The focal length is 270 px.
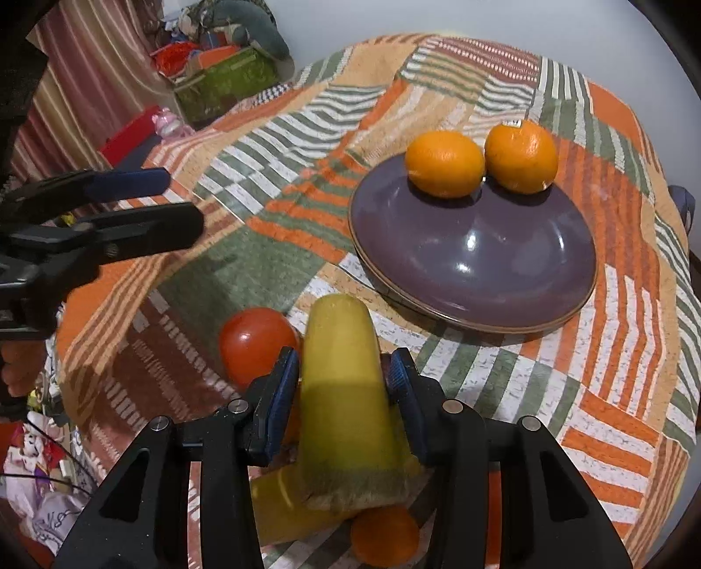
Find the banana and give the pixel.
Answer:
(340, 350)

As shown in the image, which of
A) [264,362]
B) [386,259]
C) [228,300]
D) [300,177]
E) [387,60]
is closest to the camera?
[264,362]

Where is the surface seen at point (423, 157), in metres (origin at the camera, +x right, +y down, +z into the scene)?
(0.060, -0.098, 0.177)

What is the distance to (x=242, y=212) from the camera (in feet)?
0.79

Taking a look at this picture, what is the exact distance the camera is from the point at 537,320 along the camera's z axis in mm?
122

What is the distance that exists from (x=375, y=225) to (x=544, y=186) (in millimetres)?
145

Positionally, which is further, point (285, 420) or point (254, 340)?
point (254, 340)

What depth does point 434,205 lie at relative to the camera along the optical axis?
19.5 centimetres

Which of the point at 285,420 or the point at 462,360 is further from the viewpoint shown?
the point at 462,360

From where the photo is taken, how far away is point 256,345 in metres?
0.13

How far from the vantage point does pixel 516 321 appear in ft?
0.41

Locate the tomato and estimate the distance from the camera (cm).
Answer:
(256,342), 12.8 cm

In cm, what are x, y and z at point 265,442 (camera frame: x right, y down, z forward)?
(-2.2, 4.3, 6.5)

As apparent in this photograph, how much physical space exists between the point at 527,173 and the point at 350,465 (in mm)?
216

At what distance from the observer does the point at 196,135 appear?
11.76 inches

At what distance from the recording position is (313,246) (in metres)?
0.19

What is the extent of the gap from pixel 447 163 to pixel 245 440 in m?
0.20

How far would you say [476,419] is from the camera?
66mm

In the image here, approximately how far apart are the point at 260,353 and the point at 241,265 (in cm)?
10.4
